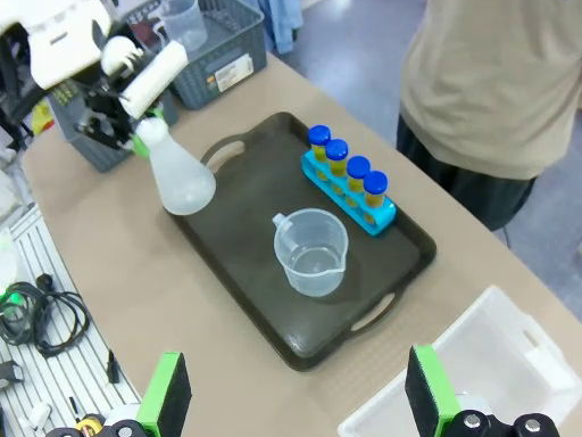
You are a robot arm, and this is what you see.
> What depth would a depth sensor at the camera report for the surface at (344, 281)?
61.7 cm
> How distant is the surface at (464, 50) from the surface at (18, 131)?
232.9 cm
> Determine whether the surface at (116, 153) is located at a distance greater than 150 cm from the camera. (Y/N)
N
> Distance from the surface at (517, 83) to the surface at (207, 206)?
54.6 cm
> How far does the camera sit from the surface at (18, 131)?
198.4 cm
> depth from camera for the surface at (517, 83)
53.5 cm
